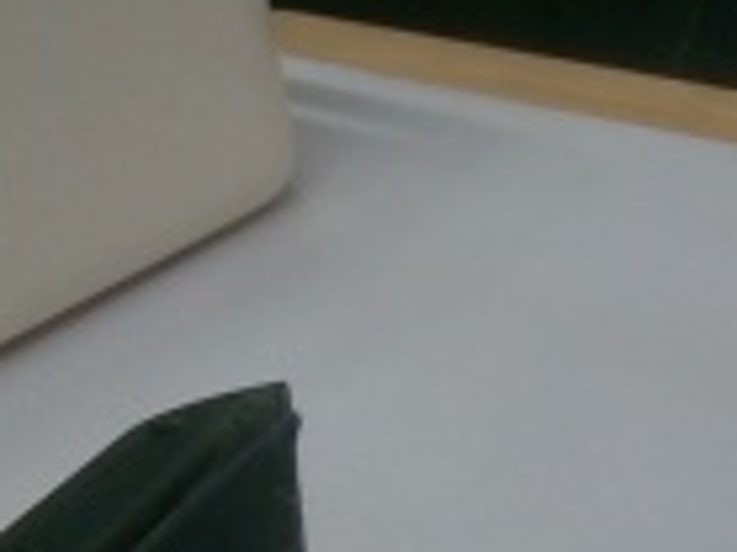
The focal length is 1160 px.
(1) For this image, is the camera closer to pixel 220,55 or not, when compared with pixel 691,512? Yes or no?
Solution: no
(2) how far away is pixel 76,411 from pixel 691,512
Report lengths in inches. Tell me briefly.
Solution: Estimated: 7.5 inches.
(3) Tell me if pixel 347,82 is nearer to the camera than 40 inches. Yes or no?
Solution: yes
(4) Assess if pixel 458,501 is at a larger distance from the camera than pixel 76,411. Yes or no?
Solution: no
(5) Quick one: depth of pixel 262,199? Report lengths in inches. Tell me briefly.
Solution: Approximately 18.1 inches.
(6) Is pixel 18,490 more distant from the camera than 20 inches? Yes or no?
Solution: no
